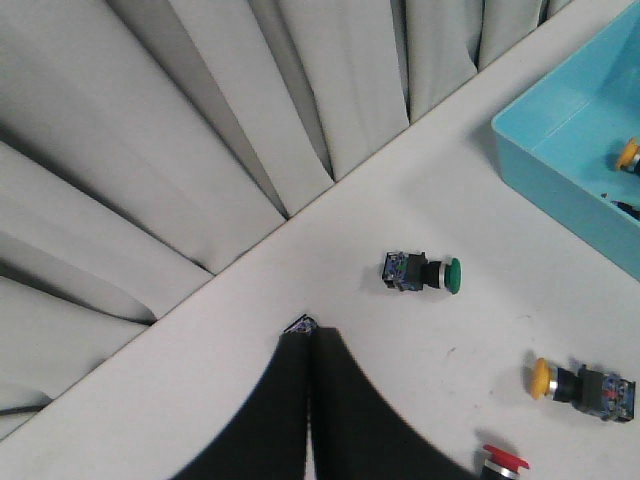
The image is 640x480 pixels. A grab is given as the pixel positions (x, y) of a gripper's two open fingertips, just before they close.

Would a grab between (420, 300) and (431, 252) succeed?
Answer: Yes

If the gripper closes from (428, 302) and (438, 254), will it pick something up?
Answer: Yes

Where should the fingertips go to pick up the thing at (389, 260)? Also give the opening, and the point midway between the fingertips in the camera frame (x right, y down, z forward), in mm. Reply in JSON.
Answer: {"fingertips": [[419, 300], [426, 250]], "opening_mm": 58, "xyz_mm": [112, 62, 537]}

